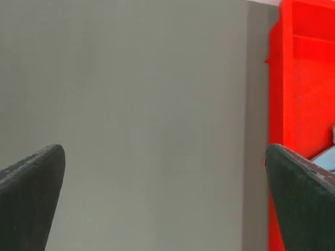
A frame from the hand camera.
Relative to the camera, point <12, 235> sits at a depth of 0.102 m.
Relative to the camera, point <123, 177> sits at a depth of 0.418 m.
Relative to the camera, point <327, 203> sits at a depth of 0.093 m.
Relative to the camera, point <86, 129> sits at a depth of 0.422 m.
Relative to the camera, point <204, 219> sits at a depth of 0.426 m.
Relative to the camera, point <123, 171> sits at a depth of 0.420 m.
